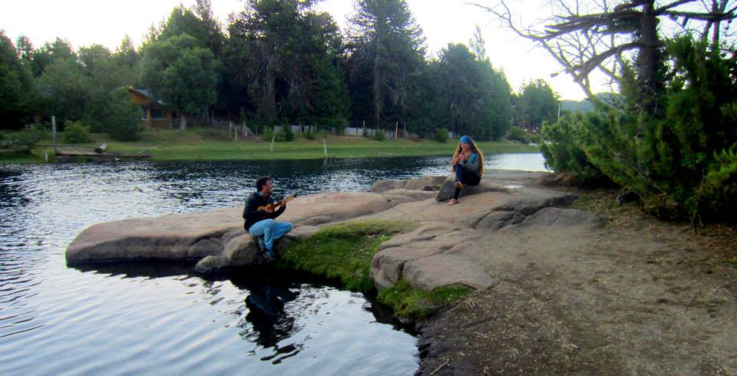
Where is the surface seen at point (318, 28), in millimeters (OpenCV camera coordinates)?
(-6257, -19916, 67312)

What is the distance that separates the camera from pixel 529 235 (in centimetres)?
1045

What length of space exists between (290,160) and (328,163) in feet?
12.3

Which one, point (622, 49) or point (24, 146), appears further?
point (24, 146)

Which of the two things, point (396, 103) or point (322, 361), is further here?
point (396, 103)

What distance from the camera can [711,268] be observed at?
7.63m

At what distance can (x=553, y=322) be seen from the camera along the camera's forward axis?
6578mm

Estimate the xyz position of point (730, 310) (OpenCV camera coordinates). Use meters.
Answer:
(4.27, 1.44, 6.38)

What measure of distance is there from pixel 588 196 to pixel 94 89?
5797 cm

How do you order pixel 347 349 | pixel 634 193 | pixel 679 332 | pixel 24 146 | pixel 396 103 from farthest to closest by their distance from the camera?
pixel 396 103 → pixel 24 146 → pixel 634 193 → pixel 347 349 → pixel 679 332

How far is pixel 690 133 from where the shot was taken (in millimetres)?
8836

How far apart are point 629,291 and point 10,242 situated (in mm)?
15151

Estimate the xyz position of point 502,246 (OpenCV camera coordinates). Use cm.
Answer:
(242, 106, 979)

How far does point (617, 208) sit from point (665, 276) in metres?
4.19

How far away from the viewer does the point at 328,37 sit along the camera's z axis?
7481cm

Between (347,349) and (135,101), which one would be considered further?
(135,101)

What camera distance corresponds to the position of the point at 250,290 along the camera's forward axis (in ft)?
33.9

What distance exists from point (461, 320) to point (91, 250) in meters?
9.14

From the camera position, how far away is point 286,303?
9.53 m

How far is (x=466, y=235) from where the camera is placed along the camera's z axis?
34.9 ft

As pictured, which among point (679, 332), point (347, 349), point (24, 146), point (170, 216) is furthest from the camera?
point (24, 146)

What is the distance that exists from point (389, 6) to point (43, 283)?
6643 cm

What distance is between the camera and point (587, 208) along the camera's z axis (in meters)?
12.0
